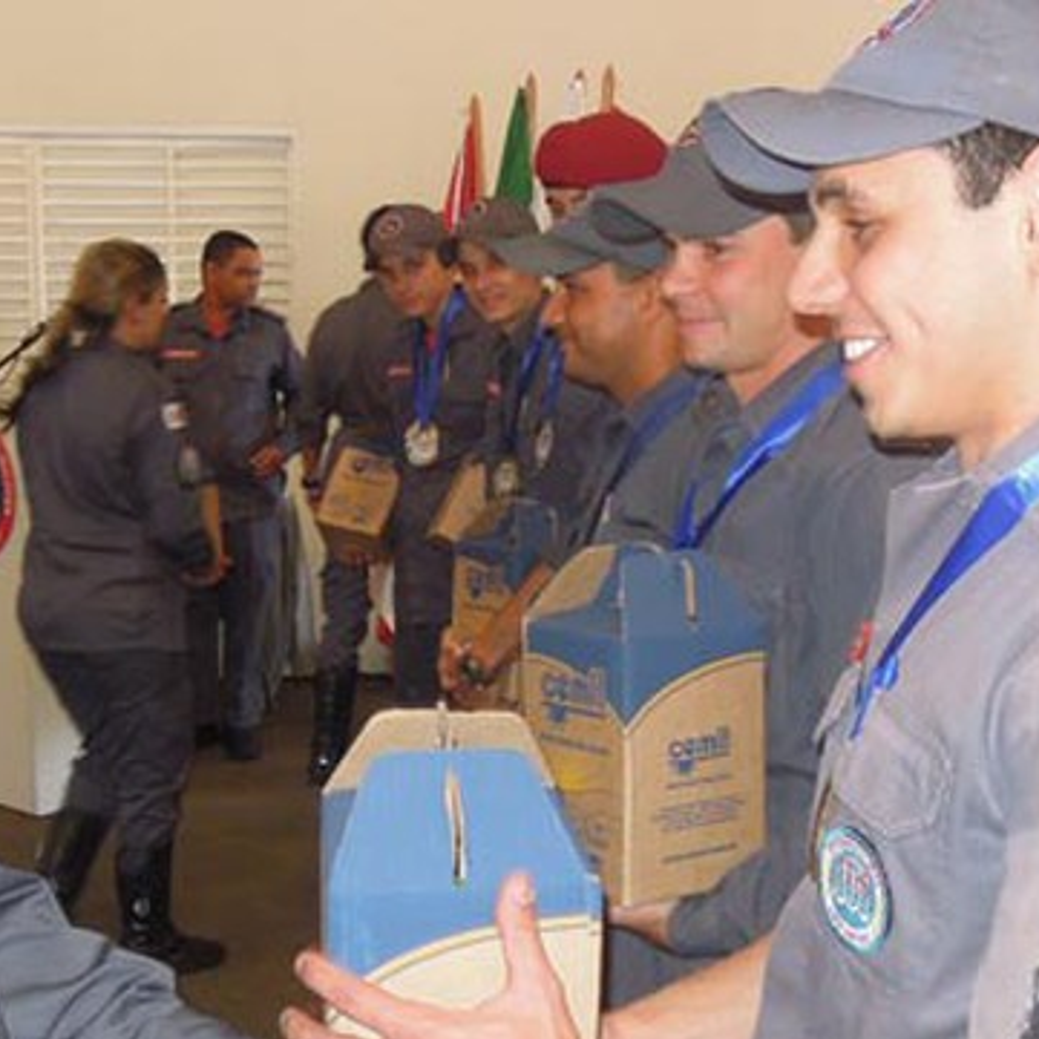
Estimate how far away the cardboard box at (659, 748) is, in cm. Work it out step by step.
Edge pixels: (639, 543), (639, 908)
True span: about 39.6 cm
Apparent span = 908 - 543 = 365 px
Focal length: about 1730 px
Distance from the camera = focal length * true span / apparent span = 1730 * 39.6 / 365 = 187.7 cm
